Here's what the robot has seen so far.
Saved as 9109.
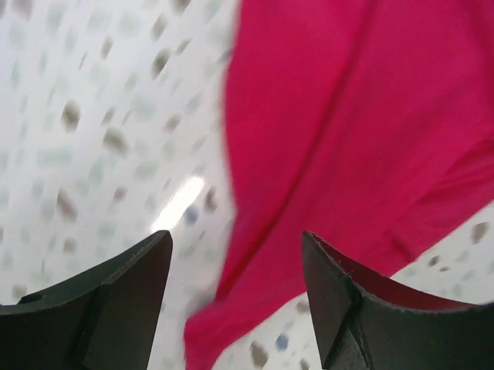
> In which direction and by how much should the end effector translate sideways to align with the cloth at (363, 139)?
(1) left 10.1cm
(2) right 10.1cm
(2) right 10.1cm
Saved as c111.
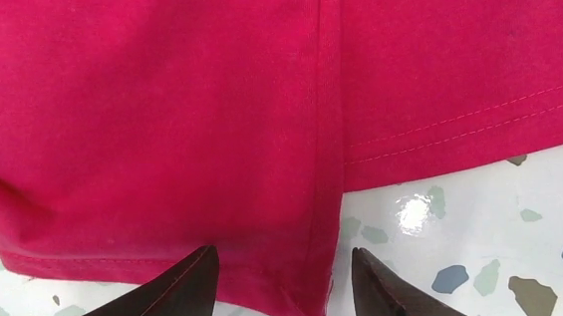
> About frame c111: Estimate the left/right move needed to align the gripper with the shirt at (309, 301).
Right 1.0cm.
